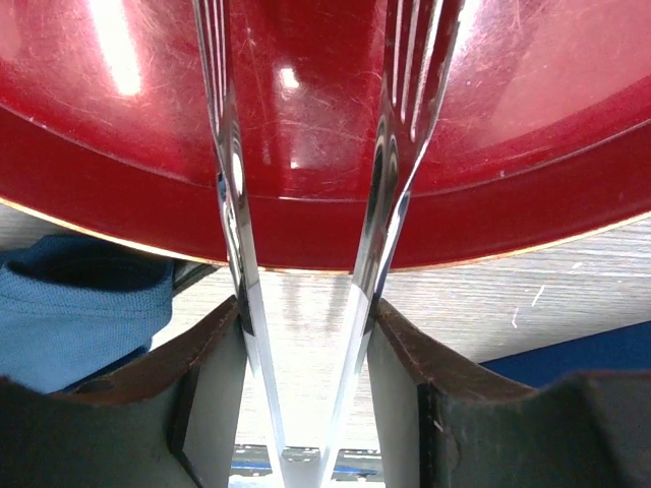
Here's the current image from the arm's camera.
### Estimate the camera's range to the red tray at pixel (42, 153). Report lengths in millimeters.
I'd say 128 millimeters.

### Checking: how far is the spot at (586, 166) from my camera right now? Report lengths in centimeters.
13.4 centimeters from the camera.

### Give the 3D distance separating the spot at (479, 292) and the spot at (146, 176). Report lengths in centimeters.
15.1 centimeters or so.

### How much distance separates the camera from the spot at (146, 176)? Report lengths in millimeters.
I'd estimate 142 millimeters.

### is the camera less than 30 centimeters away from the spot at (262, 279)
Yes

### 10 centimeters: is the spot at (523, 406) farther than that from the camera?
No

